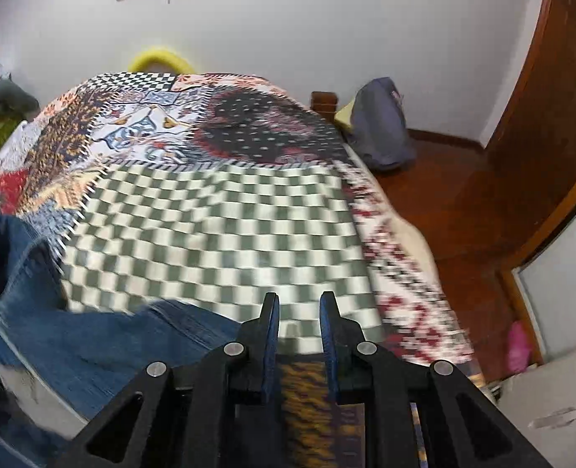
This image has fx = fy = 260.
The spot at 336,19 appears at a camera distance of 34 inches.
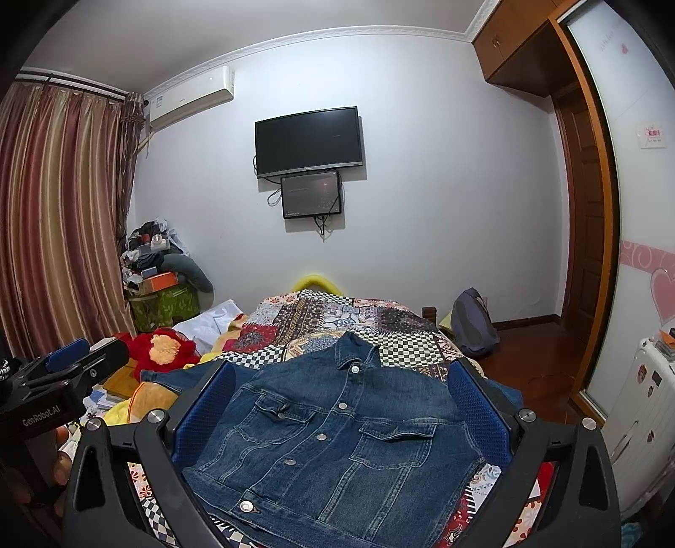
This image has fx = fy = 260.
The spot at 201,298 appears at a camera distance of 78 inches.
